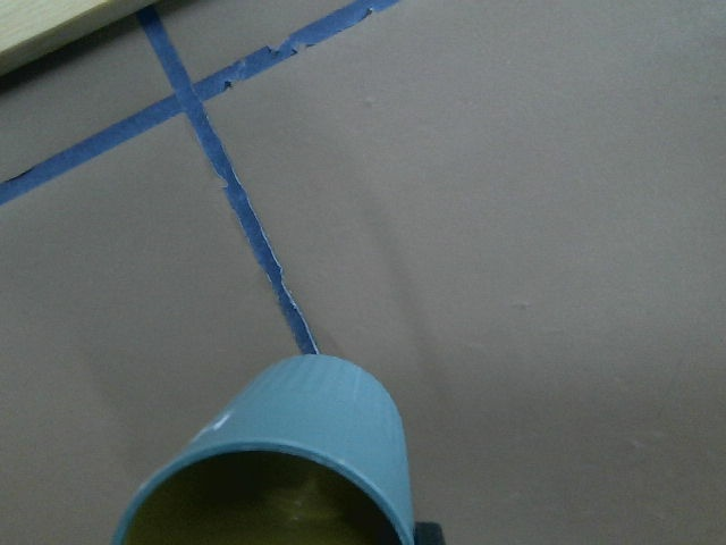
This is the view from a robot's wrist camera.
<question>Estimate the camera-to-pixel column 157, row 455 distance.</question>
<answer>27.5 cm</answer>
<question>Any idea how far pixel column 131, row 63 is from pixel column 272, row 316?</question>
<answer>14.3 cm</answer>
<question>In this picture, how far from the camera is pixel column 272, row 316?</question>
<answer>26.7 cm</answer>
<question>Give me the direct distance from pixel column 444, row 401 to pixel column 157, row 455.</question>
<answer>15.2 cm</answer>
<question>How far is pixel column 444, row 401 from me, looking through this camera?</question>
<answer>26.8 cm</answer>
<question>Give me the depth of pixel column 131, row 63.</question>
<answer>25.9 cm</answer>
